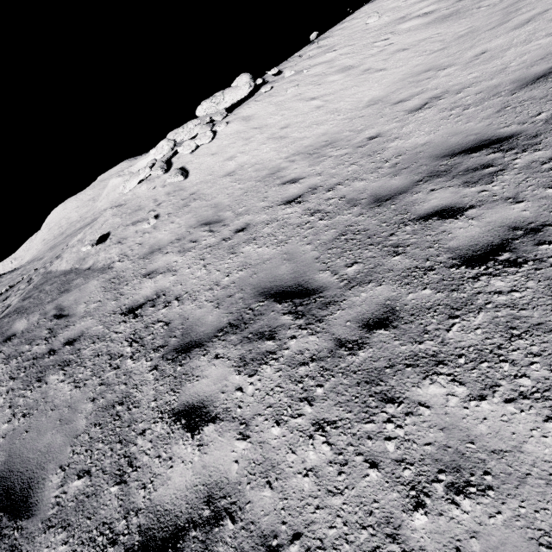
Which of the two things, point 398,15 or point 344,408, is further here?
point 398,15

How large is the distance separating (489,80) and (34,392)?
11.3 m

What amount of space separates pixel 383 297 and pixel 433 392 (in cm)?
116

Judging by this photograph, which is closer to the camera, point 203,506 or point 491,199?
point 203,506

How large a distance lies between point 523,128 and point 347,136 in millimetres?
4121

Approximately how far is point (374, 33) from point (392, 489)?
17623 millimetres

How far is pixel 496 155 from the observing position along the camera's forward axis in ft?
14.0

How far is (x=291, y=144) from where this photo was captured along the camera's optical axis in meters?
9.05

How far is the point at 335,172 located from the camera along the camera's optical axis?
650cm

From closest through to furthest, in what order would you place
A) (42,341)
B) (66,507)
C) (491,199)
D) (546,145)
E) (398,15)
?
(66,507)
(491,199)
(546,145)
(42,341)
(398,15)

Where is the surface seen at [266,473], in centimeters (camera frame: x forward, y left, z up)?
(234, 8, -168)

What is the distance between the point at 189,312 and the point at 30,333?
4.40m

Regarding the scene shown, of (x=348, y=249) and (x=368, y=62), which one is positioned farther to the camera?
(x=368, y=62)

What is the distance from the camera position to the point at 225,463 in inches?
101

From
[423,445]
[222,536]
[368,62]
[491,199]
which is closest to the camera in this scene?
[423,445]

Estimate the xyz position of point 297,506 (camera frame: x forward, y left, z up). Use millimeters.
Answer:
(2074, -159, -1734)

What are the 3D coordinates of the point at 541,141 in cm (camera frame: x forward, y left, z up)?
(400, -385, 196)

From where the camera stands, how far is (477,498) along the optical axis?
1693 millimetres

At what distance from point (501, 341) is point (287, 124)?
10.1 meters

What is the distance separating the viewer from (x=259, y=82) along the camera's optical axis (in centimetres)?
1422

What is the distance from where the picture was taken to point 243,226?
20.8ft

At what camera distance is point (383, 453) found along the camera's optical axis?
6.80 feet

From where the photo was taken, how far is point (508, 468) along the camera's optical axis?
1724 mm
